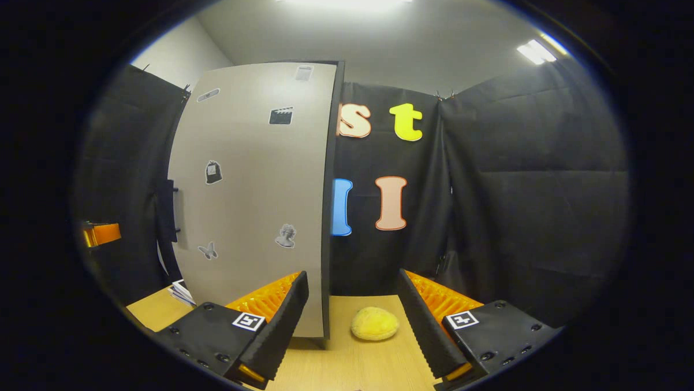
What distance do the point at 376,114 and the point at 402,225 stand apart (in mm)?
712

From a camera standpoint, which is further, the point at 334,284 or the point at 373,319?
the point at 334,284

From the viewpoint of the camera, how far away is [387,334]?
1.256ft

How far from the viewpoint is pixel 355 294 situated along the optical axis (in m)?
0.91

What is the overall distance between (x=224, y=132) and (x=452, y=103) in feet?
3.69

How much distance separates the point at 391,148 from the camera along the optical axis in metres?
0.95

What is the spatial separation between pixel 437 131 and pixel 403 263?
90.1 cm

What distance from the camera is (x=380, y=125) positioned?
946 millimetres

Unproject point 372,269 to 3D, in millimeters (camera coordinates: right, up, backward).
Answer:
(137, -452, -926)

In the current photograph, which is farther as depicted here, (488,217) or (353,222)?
(353,222)

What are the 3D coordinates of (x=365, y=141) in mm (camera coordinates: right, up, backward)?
(98, 323, -936)

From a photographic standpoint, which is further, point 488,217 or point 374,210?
point 374,210

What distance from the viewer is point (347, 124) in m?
0.92

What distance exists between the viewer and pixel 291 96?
303 mm

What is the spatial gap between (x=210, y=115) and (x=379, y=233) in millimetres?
898

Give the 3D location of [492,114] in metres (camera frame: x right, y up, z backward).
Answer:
(0.659, 0.420, -0.567)

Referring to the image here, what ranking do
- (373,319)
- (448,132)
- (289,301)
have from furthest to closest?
(448,132) → (373,319) → (289,301)

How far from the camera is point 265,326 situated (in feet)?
0.20

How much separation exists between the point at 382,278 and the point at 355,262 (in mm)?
200

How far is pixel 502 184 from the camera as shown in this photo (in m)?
0.55

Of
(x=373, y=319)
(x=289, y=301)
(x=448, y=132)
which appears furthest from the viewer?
(x=448, y=132)

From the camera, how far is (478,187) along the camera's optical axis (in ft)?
2.21

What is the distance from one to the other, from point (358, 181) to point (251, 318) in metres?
0.88
